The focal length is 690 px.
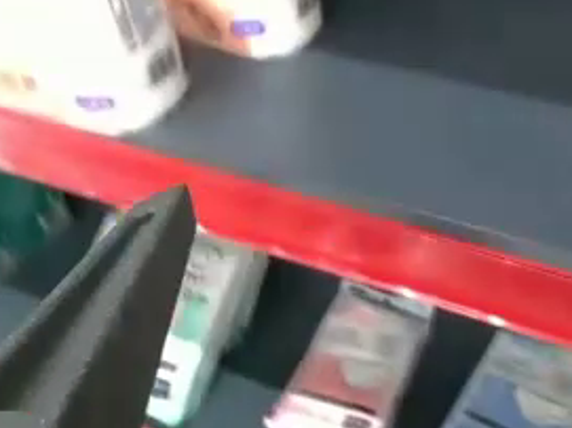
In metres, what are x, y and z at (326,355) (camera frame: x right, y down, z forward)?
(0.044, 0.154, 0.760)

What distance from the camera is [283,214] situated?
387mm

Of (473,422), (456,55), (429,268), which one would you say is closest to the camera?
(429,268)

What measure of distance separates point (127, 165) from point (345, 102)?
13.7 cm

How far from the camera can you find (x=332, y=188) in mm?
380

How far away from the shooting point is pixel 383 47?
499 mm

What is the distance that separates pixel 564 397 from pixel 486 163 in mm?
405

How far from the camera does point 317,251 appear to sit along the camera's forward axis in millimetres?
382

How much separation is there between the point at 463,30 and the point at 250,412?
466 millimetres

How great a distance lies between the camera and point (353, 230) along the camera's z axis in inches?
14.46

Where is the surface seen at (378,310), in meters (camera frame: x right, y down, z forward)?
(0.106, 0.112, 0.794)

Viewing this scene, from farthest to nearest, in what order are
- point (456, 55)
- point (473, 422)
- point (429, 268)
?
point (473, 422) → point (456, 55) → point (429, 268)

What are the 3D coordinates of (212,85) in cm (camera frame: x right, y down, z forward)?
(-4.7, -8.5, 47.7)

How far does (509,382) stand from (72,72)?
1.697 feet

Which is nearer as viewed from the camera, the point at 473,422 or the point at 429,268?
the point at 429,268

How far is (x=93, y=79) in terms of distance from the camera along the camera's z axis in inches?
16.25

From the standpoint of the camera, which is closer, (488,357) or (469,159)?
(469,159)

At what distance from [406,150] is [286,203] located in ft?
0.26

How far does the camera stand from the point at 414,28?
1.696 ft

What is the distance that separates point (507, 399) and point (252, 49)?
1.430 ft

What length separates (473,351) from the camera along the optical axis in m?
0.77

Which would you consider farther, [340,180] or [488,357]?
[488,357]

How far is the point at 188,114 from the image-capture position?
0.45m
